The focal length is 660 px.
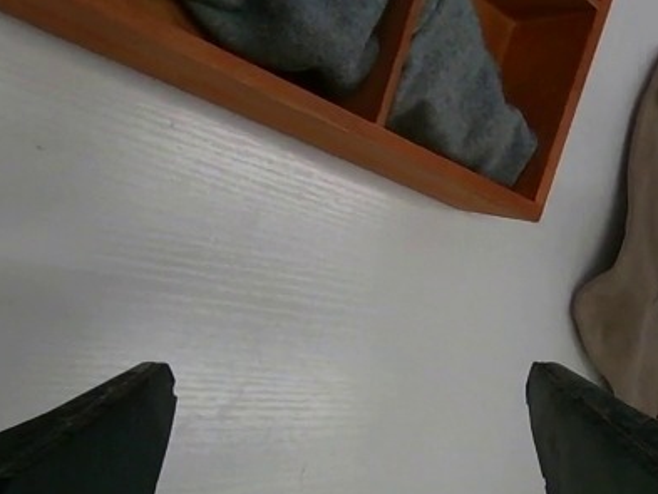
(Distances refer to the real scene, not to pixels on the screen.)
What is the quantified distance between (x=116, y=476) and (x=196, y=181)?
0.136 meters

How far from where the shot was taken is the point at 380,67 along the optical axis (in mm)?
220

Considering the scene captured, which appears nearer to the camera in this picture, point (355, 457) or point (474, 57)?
point (474, 57)

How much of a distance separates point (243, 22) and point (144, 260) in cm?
8.5

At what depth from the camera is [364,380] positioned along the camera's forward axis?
28.9 centimetres

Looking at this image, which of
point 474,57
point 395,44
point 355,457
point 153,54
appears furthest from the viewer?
point 355,457

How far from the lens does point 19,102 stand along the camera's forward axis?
0.205 meters

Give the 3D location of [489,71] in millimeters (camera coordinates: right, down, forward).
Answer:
(63, -69, 259)

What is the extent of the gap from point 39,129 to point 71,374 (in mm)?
80

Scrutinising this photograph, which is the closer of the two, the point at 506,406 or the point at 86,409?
the point at 86,409

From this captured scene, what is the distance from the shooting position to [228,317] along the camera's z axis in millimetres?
251

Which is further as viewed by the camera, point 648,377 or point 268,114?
point 648,377

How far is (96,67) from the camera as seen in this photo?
21.5 cm

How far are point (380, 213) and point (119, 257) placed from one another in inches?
4.27

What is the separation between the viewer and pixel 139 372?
135mm

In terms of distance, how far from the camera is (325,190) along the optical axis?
264mm

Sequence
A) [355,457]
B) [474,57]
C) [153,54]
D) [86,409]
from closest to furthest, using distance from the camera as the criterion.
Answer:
[86,409] < [153,54] < [474,57] < [355,457]

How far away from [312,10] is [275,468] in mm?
178

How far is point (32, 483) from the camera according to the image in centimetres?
8.9

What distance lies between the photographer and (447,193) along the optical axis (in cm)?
26.9

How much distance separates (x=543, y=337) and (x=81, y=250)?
24.0cm

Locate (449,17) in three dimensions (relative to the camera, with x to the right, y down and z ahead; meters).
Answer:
(0.043, -0.080, 0.235)

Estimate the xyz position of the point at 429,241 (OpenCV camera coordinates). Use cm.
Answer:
(4.6, -0.2, 29.6)
